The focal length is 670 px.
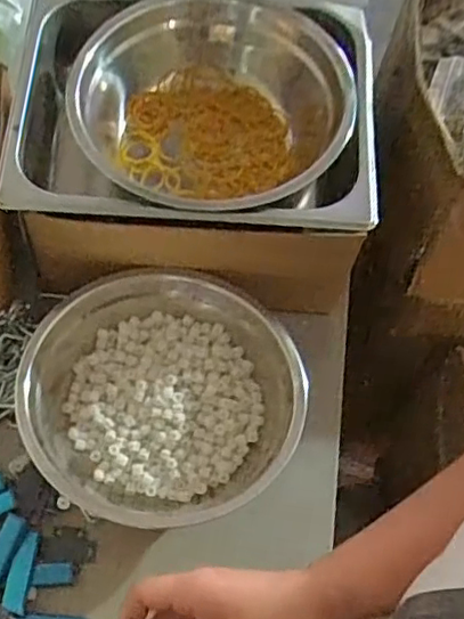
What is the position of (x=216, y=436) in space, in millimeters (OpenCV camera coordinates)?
(-16, 121, 624)

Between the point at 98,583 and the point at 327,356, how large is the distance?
33.7cm

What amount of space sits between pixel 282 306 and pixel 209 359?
4.00 inches

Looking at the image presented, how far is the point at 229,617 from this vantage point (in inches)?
14.85

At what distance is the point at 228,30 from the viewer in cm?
70.3

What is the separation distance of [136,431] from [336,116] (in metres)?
0.33

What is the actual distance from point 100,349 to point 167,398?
0.286 feet

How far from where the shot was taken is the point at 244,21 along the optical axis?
69.6 centimetres

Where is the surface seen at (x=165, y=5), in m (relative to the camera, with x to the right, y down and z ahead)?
(-0.067, -0.277, 0.684)

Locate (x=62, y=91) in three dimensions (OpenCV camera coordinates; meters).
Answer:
(-0.180, -0.220, 0.726)

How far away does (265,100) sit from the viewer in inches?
28.83

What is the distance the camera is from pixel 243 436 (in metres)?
0.62

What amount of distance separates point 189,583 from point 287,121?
491 mm

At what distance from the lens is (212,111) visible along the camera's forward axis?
0.72 m

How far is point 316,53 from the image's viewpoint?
2.290 ft

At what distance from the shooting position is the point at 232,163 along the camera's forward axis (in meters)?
0.70

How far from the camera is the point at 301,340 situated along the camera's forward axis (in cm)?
72.3
